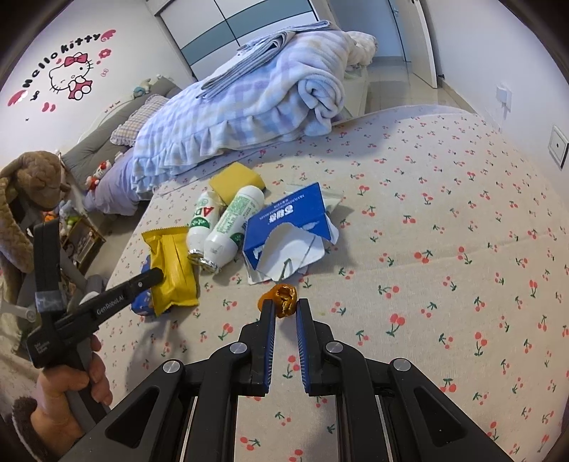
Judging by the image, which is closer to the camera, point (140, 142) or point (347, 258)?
point (347, 258)

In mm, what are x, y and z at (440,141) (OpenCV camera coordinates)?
(234, -166, 243)

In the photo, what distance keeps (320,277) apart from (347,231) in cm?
5.6

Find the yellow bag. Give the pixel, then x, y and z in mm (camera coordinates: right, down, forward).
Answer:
(173,270), at (-133, 24, 233)

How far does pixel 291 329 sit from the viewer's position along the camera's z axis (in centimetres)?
17.6

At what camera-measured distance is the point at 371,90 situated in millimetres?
1326

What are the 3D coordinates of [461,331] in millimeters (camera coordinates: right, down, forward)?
(133, 62, 119)

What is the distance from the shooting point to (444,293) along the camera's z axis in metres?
0.14

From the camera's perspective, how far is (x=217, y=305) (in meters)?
0.22

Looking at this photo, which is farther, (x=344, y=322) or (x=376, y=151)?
(x=376, y=151)

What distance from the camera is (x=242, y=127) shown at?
0.32 metres

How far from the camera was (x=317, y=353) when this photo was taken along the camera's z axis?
7.8 centimetres

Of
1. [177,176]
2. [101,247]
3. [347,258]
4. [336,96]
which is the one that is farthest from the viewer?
[101,247]

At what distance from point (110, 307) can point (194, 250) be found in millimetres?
128

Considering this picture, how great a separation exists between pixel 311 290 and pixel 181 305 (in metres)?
0.15

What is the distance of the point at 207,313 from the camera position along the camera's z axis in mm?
215

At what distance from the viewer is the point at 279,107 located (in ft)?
0.93

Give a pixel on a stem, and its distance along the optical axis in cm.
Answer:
[285,297], 13.7 cm

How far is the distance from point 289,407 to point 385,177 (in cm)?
26.0
